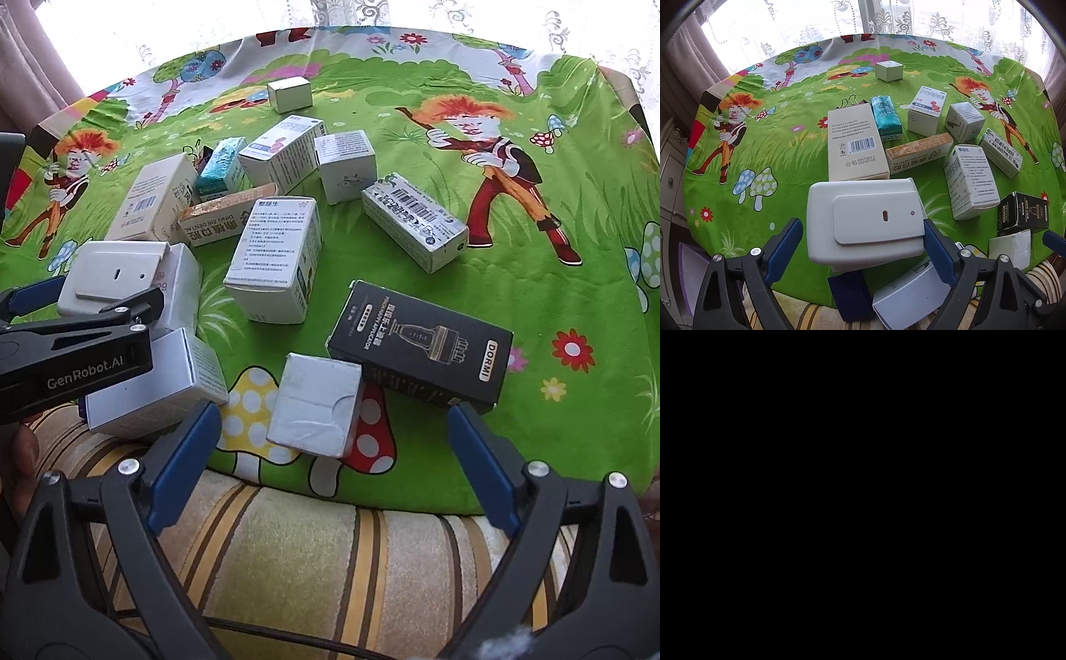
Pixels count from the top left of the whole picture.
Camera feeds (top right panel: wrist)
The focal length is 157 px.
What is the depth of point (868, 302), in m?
0.100
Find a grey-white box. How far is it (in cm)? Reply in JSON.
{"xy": [910, 292], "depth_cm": 8.5}
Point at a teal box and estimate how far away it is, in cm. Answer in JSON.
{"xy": [885, 117], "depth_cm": 18.6}
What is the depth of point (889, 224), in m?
0.100
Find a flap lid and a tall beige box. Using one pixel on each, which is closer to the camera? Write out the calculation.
Flap lid: at (865, 218), depth ≈ 10.1 cm
Tall beige box: at (853, 142), depth ≈ 14.3 cm
Depths: 10.1 < 14.3
Closer: flap lid
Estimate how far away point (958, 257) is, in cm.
6.4
